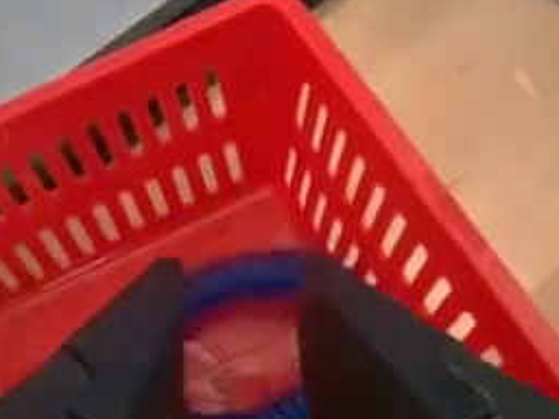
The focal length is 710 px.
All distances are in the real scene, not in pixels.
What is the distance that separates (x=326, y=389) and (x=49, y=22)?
127.2 centimetres

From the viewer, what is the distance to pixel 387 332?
0.272 feet

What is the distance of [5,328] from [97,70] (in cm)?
7.1

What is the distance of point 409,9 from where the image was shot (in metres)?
0.212

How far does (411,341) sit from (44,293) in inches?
4.56

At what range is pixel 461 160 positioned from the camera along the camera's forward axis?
0.190 meters

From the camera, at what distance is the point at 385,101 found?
19.9cm

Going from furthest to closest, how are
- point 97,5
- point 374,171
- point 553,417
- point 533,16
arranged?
point 97,5
point 533,16
point 374,171
point 553,417

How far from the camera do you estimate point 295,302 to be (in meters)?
0.168

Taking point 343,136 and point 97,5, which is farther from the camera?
point 97,5

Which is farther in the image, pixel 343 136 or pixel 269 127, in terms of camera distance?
pixel 269 127

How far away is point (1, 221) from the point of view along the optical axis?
0.493 feet

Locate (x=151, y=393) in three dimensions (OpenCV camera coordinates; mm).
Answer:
(-12, 17, 67)

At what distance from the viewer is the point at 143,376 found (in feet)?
0.221

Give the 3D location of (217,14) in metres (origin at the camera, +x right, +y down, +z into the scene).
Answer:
(-0.013, -0.040, 0.142)

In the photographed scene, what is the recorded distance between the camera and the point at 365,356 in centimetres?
8.0
